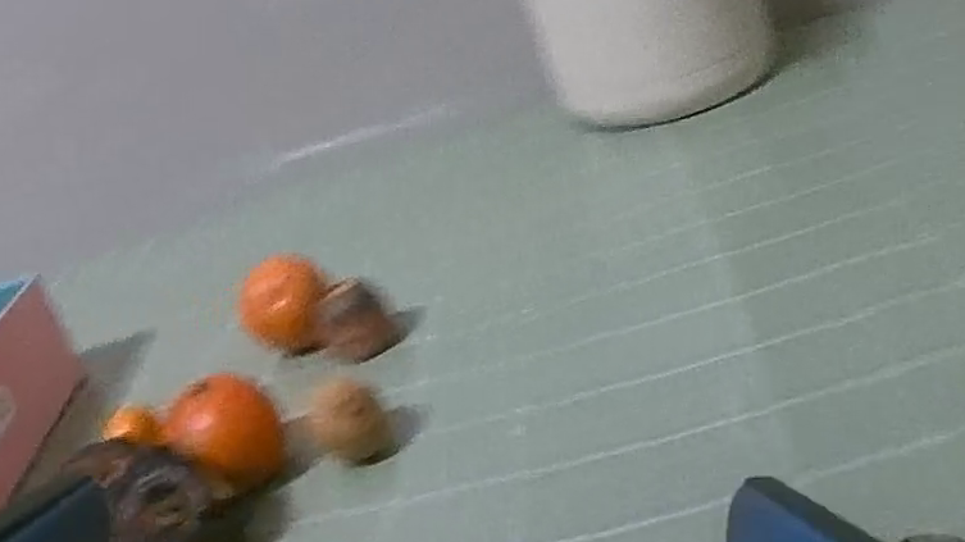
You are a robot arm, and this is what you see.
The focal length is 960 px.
(1) teleop here, will the small orange fruit @ (277, 299) fit between the pads at 0.01 m open? Answer yes or no.
Solution: no
